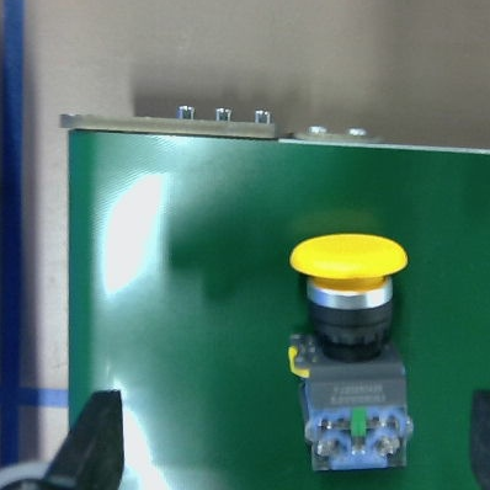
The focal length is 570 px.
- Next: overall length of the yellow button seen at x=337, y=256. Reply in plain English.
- Taking its longest dimension, the yellow button seen at x=337, y=256 measures about 4.3 centimetres.
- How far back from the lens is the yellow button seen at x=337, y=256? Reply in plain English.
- From where the picture was taken, the yellow button seen at x=337, y=256 is about 20.8 centimetres away.
